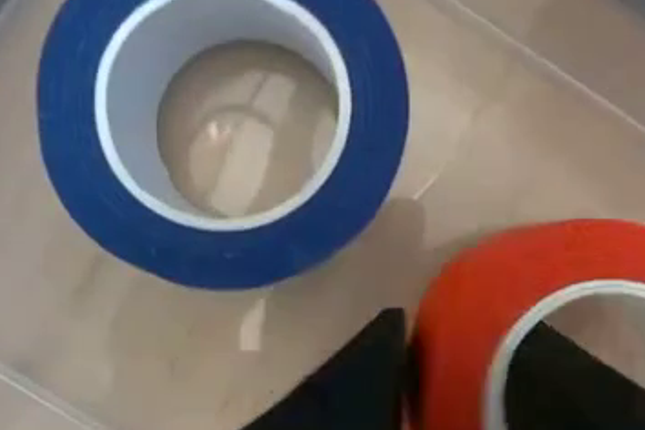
For a straight-on approach to the orange tape at [549, 255], what lateral and vertical repositioning does the gripper need first?
15 mm to the right and 19 mm up
Camera distance of the orange tape at [549, 255]?
~96 mm
